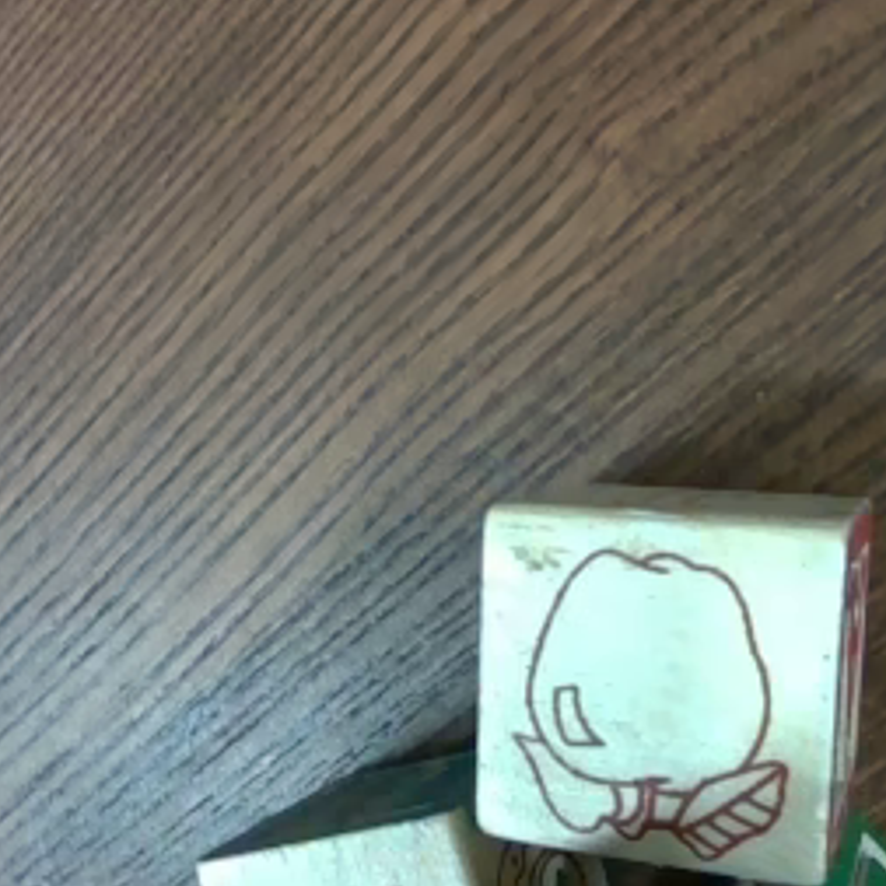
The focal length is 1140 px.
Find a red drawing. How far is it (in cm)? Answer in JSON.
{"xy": [646, 681], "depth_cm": 9.2}
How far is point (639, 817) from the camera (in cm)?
9.4
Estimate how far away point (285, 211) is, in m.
0.133
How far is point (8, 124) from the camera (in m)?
0.144
